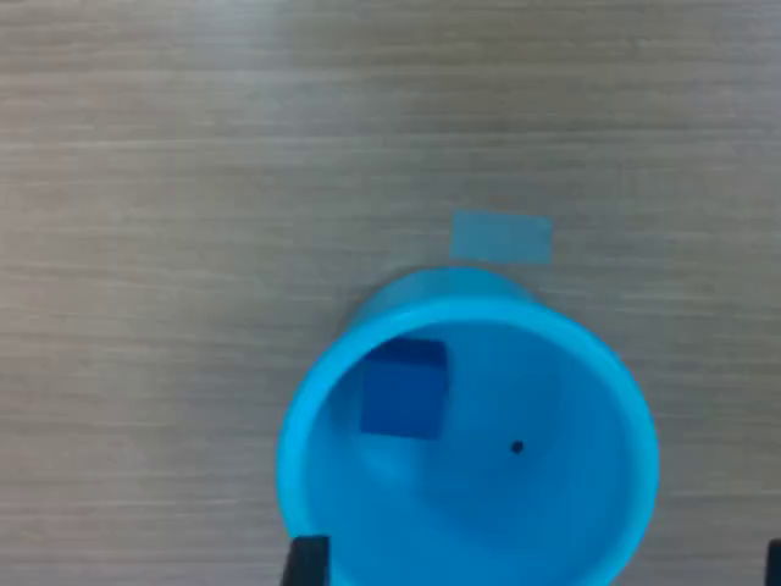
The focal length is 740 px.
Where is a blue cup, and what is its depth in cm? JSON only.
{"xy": [532, 488], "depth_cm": 25.4}
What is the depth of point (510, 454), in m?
0.269
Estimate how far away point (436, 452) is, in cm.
27.2
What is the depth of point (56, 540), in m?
0.288
